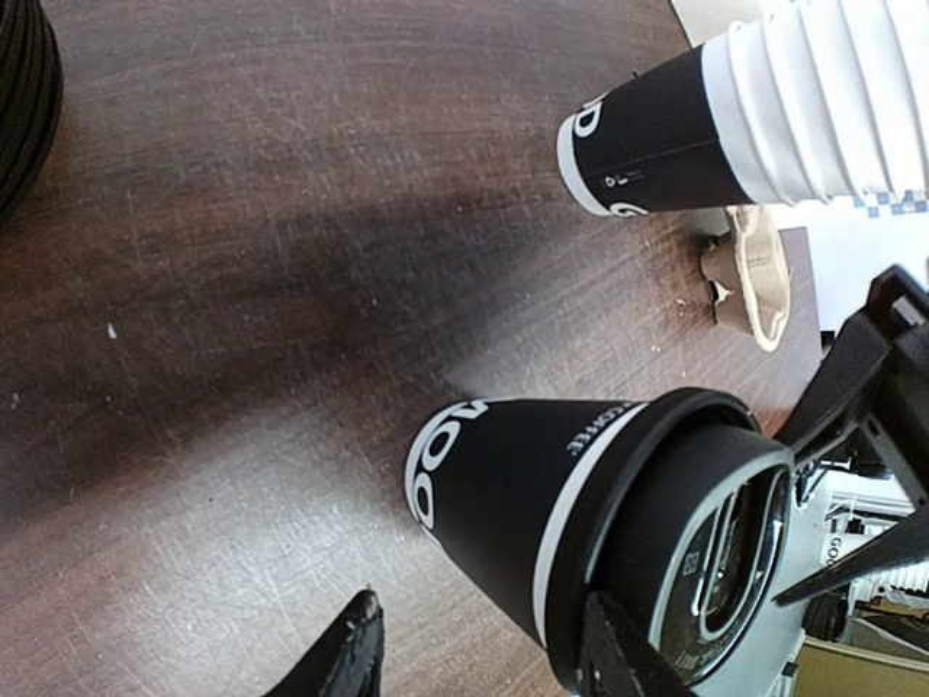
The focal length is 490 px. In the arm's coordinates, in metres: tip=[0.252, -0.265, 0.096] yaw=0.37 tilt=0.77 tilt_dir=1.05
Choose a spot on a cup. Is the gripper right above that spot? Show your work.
Cup: at (552, 508)
Spot straight below the gripper: (328, 513)
Error right in the picture ≈ 0.020 m
Error up in the picture ≈ 0.020 m
Picture right, in the arm's axes = (cos(yaw), sin(yaw)) = (cos(0.37), sin(0.37)) = (0.932, 0.362)
Picture up, in the arm's axes = (-sin(yaw), cos(yaw)) = (-0.362, 0.932)
Move = error right · picture right + error up · picture up = 0.020 · (0.932, 0.362) + 0.020 · (-0.362, 0.932) = (0.011, 0.026) m
Goal = tip + move = (0.252, -0.265) + (0.011, 0.026) = (0.263, -0.239) m
Distance to move = √(0.011² + 0.026²) = 0.028 m
Lined up (within 0.02 m)? 0.028 ≥ 0.02, so no
